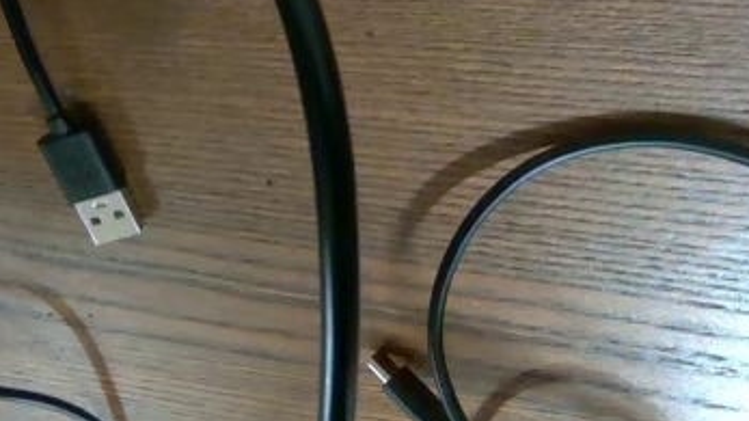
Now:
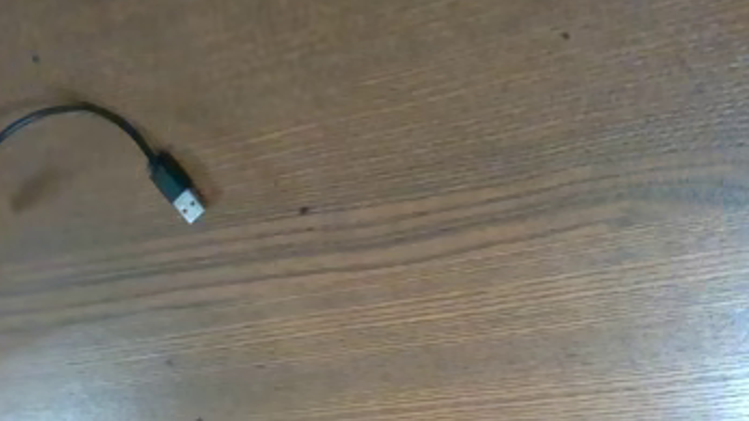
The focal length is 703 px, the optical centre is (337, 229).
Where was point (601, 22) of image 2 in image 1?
out of view
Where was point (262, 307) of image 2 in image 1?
out of view
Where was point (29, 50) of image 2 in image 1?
out of view
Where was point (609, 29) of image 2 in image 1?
out of view
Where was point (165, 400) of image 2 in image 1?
out of view
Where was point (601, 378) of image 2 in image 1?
out of view
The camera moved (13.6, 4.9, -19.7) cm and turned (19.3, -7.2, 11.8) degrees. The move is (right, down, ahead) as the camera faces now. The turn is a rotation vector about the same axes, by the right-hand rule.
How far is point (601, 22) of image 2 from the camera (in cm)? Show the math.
Same point in image 1: out of view, so can't triangulate
Depth ≈ 26.8 cm
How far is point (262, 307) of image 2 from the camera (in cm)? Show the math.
Same point in image 1: out of view, so can't triangulate
Depth ≈ 33.8 cm
